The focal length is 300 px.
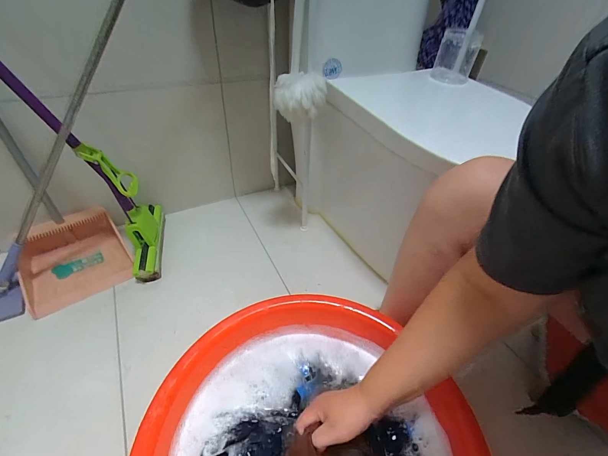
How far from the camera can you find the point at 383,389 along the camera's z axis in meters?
0.370

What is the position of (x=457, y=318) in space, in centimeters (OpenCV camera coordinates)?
(17.5, 10.4, 34.1)

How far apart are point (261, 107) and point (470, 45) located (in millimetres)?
676

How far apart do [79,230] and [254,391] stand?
2.462 ft

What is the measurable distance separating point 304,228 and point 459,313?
696mm

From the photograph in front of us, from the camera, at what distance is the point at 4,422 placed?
55.7 cm

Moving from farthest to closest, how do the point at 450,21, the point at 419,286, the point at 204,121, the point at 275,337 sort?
the point at 204,121
the point at 450,21
the point at 275,337
the point at 419,286

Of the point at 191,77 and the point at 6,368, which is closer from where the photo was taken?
the point at 6,368

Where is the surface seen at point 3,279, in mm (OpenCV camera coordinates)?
(-759, 129, 755)

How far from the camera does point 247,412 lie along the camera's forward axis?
1.575ft

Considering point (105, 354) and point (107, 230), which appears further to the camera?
point (107, 230)

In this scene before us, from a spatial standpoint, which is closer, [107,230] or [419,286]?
[419,286]

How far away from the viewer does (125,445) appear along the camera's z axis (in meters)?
0.547

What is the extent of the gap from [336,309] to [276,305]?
115mm

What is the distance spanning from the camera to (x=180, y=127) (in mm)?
1073

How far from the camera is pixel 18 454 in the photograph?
52.6cm

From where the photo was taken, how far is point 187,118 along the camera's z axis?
3.389 ft

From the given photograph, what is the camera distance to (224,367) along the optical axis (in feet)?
1.732

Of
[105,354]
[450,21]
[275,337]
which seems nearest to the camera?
[275,337]

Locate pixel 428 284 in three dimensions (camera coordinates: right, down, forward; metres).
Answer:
(0.192, 0.087, 0.463)

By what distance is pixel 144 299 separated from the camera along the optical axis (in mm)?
801

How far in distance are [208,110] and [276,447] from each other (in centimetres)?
98.9

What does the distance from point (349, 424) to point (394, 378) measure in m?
0.080
